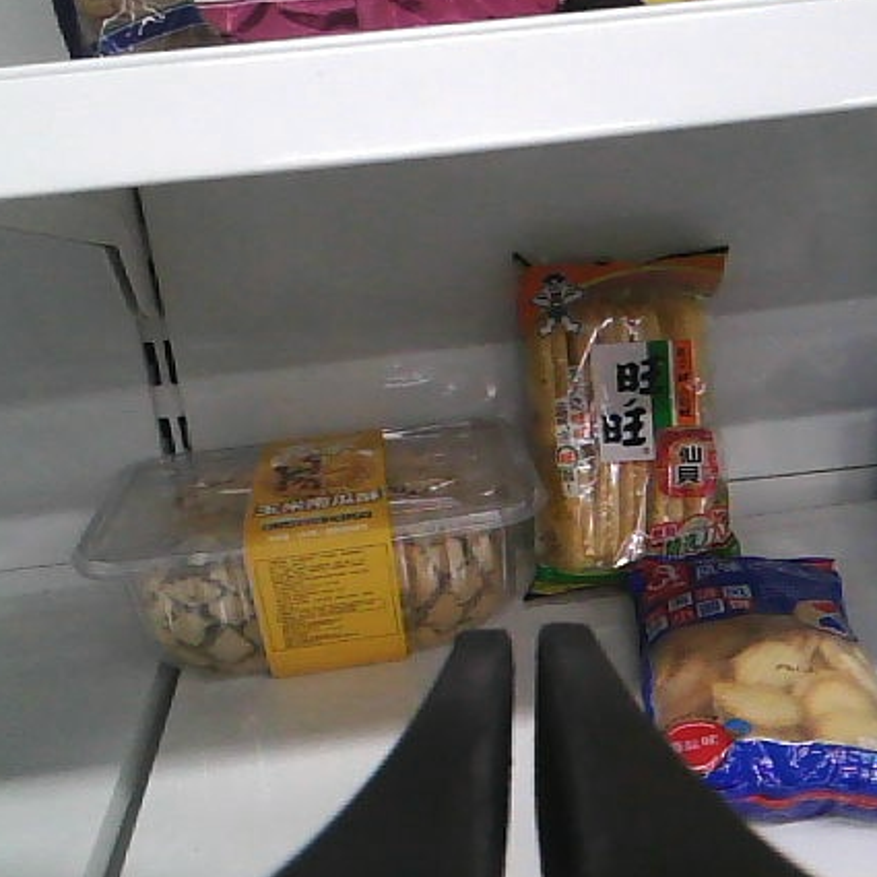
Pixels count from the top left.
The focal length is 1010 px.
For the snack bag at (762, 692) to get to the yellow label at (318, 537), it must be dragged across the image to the left.
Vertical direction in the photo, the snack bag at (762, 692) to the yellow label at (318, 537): up.
